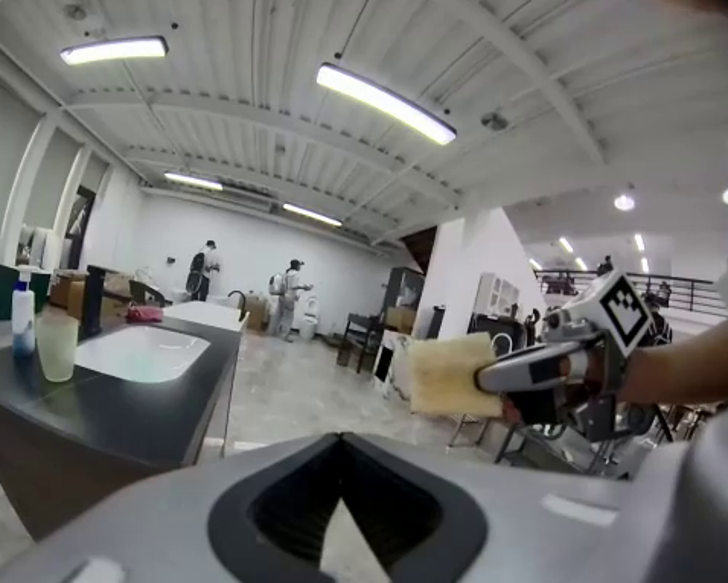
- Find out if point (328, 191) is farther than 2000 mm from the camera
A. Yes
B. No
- A. Yes
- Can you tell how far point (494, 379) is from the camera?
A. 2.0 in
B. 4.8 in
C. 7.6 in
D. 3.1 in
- C. 7.6 in
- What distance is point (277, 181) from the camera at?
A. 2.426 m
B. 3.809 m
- B. 3.809 m
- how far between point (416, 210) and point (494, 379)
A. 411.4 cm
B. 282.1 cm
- A. 411.4 cm
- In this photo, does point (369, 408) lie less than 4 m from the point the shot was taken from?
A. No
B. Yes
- B. Yes
